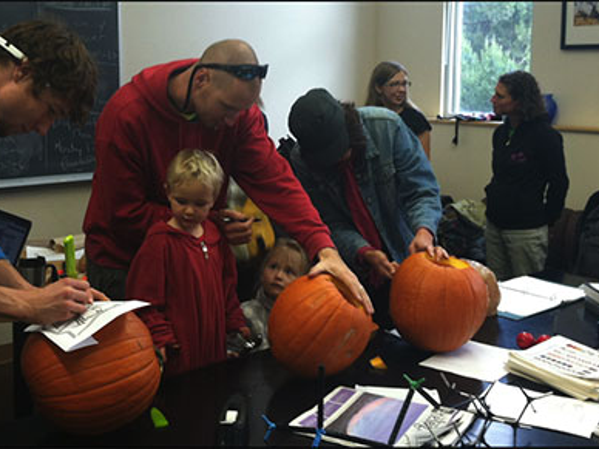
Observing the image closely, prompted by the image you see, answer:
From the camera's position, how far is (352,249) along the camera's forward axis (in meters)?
2.18

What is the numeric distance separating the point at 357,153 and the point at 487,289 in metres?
0.66

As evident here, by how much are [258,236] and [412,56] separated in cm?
203

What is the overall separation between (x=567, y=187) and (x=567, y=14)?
1014mm

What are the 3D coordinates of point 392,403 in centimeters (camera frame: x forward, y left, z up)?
(137, -18, -35)

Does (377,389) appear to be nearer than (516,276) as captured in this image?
Yes

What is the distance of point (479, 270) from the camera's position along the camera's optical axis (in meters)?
1.90

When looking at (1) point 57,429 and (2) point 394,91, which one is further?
(2) point 394,91

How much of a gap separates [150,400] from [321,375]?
0.34m

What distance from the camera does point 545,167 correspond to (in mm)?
2658

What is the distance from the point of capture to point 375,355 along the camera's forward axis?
1666 mm

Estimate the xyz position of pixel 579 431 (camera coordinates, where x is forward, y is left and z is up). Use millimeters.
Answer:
(1300, -519, -383)

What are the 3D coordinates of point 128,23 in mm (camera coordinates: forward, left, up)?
(3917, 967, 1138)

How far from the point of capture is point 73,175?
3814 mm

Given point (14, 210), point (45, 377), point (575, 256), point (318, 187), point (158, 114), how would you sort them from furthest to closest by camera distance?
point (14, 210)
point (575, 256)
point (318, 187)
point (158, 114)
point (45, 377)

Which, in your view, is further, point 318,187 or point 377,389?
point 318,187

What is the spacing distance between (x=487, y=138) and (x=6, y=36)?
2.30 metres

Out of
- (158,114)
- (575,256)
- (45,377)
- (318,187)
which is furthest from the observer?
(575,256)

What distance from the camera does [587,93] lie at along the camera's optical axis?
11.5 feet

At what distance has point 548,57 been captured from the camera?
3.56m

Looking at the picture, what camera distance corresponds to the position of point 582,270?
2695mm

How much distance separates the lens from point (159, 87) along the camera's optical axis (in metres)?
1.77

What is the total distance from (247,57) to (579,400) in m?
1.06
